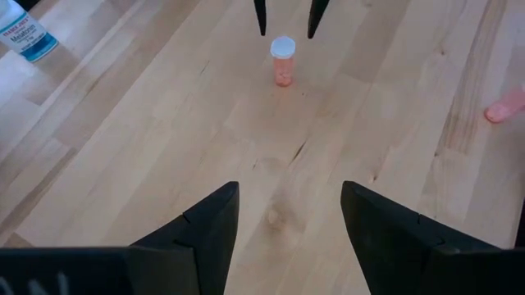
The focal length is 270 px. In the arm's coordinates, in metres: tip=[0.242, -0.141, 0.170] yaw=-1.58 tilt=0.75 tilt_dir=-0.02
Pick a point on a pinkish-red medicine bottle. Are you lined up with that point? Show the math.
Pinkish-red medicine bottle: at (283, 64)
Where the gripper would land if lowered vertically: (274, 236)
Error right in the picture ≈ 0.010 m
Error up in the picture ≈ 0.180 m
Picture right, in the arm's axes = (cos(yaw), sin(yaw)) = (cos(-1.58), sin(-1.58)) = (-0.009, -1.000)
Picture up, in the arm's axes = (-sin(yaw), cos(yaw)) = (1.000, -0.009)
Move = error right · picture right + error up · picture up = 0.010 · (-0.009, -1.000) + 0.180 · (1.000, -0.009) = (0.180, -0.012) m
Goal = tip + move = (0.242, -0.141) + (0.180, -0.012) = (0.422, -0.153) m
Distance to move = √(0.180² + (-0.012)²) = 0.180 m
Lined up (within 0.02 m)? 0.180 ≥ 0.02, so no
